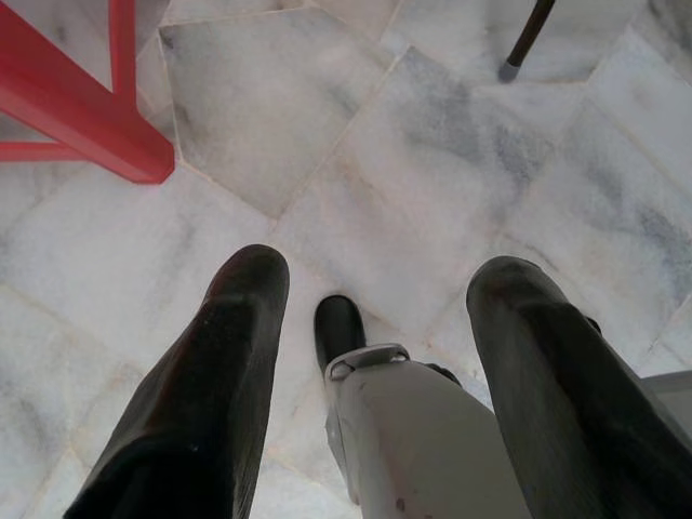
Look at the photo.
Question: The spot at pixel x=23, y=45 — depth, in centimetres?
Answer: Roughly 39.2 centimetres.

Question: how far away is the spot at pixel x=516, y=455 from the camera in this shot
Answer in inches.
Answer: Roughly 3.2 inches.

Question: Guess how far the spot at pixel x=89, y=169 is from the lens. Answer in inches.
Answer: Roughly 25.3 inches.

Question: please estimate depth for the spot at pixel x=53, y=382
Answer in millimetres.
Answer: Roughly 630 millimetres.

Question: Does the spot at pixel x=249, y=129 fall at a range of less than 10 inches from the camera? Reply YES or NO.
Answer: NO.

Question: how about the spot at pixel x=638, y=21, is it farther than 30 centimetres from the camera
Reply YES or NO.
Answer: YES.

